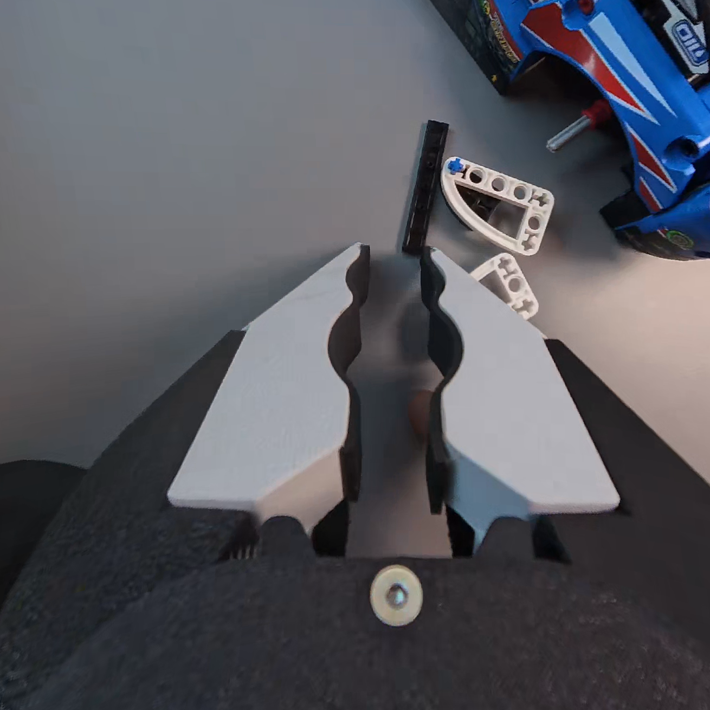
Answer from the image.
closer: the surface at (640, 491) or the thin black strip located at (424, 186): The surface at (640, 491).
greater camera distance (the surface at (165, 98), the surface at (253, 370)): The surface at (165, 98).
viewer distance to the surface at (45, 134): 15.5 centimetres.
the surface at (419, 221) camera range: 14.8 centimetres.
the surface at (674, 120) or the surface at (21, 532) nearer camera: The surface at (674, 120).
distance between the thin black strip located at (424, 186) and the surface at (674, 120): 7.6 centimetres.
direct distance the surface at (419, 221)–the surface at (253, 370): 8.9 centimetres.
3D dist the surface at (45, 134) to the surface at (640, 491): 20.1 centimetres.
